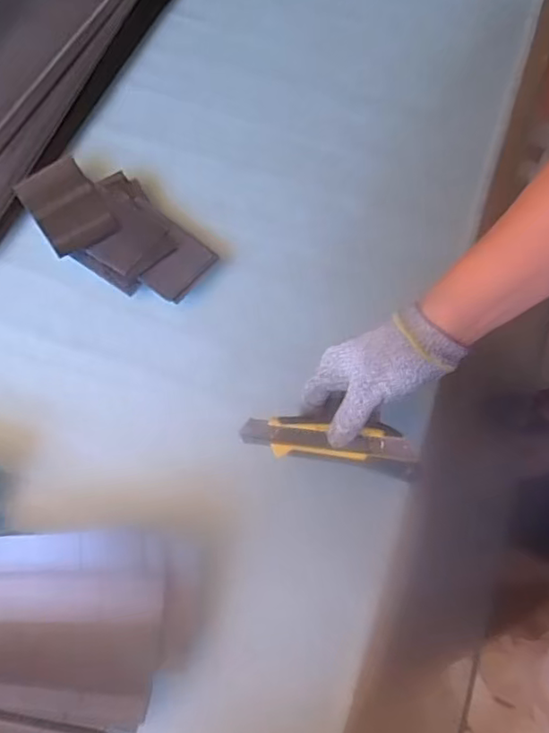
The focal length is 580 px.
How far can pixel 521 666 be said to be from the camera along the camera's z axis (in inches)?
33.69

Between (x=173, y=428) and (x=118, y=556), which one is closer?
(x=118, y=556)

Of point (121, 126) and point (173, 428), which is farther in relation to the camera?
point (121, 126)

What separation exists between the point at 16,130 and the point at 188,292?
32.4cm

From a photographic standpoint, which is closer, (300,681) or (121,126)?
(300,681)

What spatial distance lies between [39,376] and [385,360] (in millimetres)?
362

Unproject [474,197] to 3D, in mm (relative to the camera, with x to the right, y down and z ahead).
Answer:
(236, -201, 667)

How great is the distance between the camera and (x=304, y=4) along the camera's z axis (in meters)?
0.800

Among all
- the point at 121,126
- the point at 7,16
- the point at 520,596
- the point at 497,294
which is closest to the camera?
the point at 497,294

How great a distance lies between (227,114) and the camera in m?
0.727

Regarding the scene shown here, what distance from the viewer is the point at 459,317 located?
16.54 inches

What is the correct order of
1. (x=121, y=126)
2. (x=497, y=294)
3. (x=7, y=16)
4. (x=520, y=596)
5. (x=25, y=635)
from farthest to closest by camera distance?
(x=520, y=596), (x=7, y=16), (x=121, y=126), (x=25, y=635), (x=497, y=294)

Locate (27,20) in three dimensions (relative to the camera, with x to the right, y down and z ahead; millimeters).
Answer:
(-335, -474, 782)

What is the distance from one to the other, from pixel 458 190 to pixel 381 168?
0.312 ft

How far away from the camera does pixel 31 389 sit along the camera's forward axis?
595mm

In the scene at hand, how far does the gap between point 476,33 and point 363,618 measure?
0.756 meters

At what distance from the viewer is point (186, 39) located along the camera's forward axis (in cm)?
75.9

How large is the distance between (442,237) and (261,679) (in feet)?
1.579

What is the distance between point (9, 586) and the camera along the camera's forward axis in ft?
1.602

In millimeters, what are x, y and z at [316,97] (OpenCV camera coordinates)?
(57, -354, 743)

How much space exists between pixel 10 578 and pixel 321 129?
59.5cm

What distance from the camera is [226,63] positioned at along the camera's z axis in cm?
75.6

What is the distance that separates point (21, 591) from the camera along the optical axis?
0.486 m
